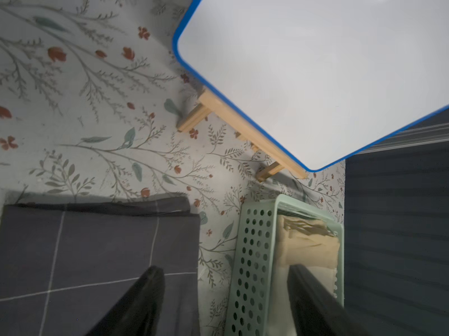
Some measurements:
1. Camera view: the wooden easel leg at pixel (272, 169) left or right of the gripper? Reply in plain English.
The wooden easel leg at pixel (272, 169) lies to the gripper's right.
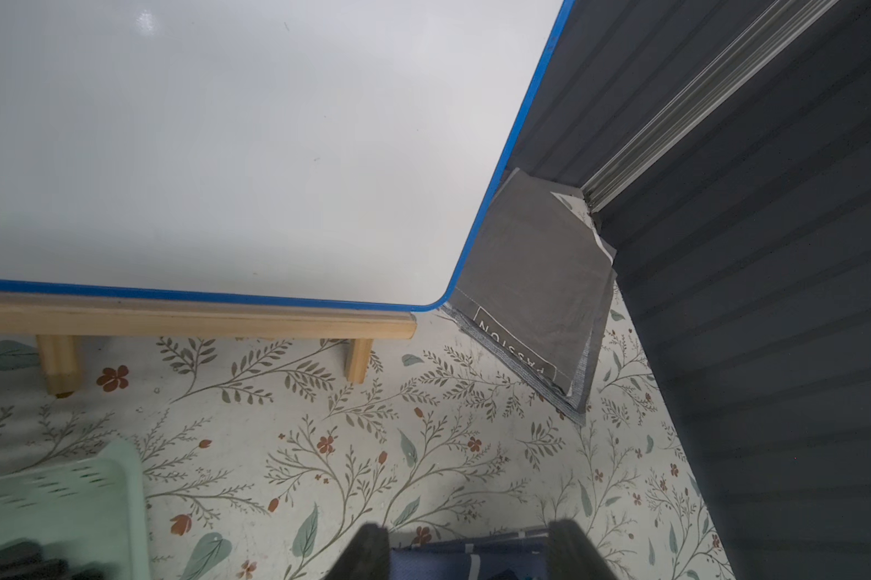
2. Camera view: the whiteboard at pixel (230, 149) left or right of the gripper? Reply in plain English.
The whiteboard at pixel (230, 149) lies to the gripper's left.
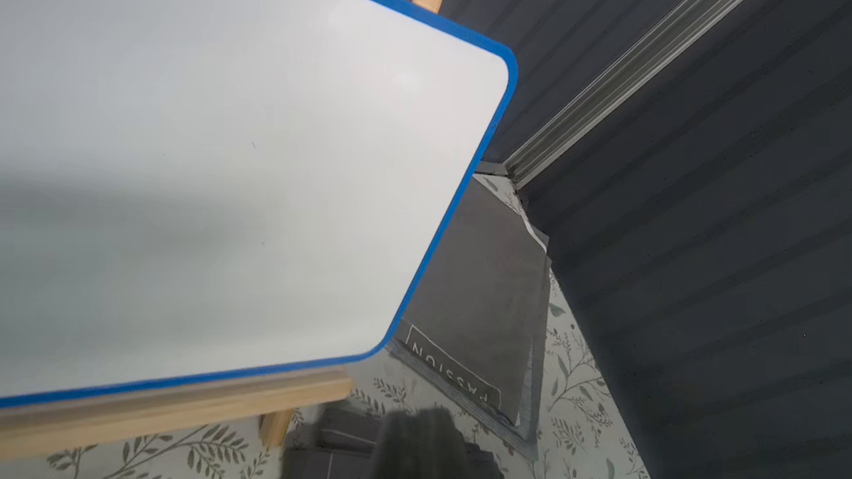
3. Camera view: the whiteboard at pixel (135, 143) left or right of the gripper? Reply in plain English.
The whiteboard at pixel (135, 143) lies to the gripper's left.
